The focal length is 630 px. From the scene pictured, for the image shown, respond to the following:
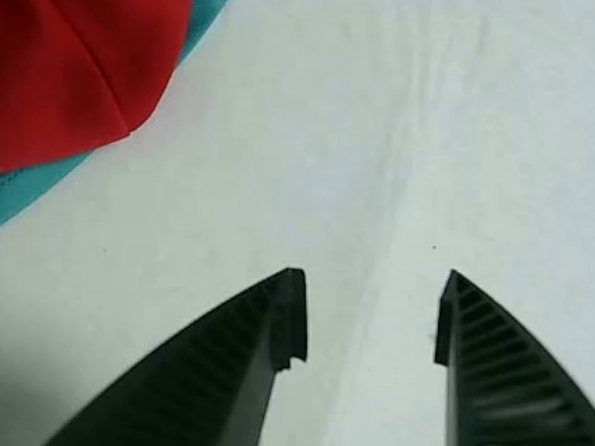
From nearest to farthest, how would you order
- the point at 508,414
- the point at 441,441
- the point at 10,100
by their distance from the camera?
the point at 508,414 → the point at 10,100 → the point at 441,441

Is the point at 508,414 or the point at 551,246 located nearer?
the point at 508,414

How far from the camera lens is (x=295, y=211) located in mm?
225

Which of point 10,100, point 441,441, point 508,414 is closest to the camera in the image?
point 508,414

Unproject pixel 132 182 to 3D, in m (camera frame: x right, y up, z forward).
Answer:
(-0.056, 0.014, 0.216)

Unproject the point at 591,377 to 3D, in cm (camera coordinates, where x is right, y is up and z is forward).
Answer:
(11.9, -6.2, 24.9)

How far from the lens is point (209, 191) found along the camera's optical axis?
0.220m

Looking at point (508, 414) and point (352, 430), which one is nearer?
point (508, 414)

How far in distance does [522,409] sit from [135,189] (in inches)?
6.24

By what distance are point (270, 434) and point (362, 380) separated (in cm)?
3.9

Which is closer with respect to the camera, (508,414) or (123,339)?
(508,414)

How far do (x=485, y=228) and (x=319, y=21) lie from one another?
3.89 inches

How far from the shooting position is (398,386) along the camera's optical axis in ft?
0.780

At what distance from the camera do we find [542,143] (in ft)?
0.769

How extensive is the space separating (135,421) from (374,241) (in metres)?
0.150

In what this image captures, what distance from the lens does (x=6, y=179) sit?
0.692 ft

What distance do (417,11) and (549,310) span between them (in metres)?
0.126

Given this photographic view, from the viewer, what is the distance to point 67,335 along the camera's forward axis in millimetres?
220

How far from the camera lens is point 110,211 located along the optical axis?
21.7cm

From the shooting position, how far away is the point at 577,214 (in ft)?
0.787

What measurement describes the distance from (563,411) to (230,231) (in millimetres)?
149

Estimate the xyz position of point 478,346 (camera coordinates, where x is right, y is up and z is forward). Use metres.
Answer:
(0.031, -0.021, 0.106)

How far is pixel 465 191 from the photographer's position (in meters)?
0.233
